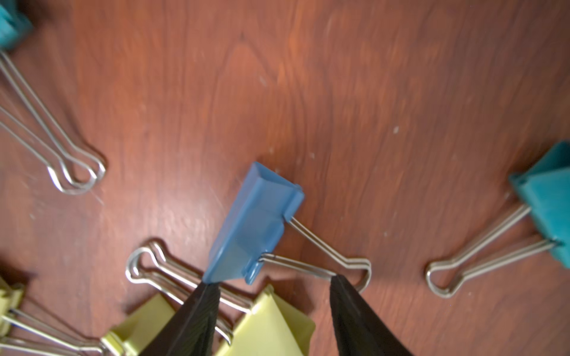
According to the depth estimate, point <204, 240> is 10.1 centimeters from the camera.
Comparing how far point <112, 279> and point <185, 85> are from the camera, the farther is point <112, 279>.
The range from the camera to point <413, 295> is 10.9 centimeters.
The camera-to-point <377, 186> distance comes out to 9.5 centimeters.
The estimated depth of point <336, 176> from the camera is 9.3 centimeters.
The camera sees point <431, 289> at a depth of 10.7 centimeters.
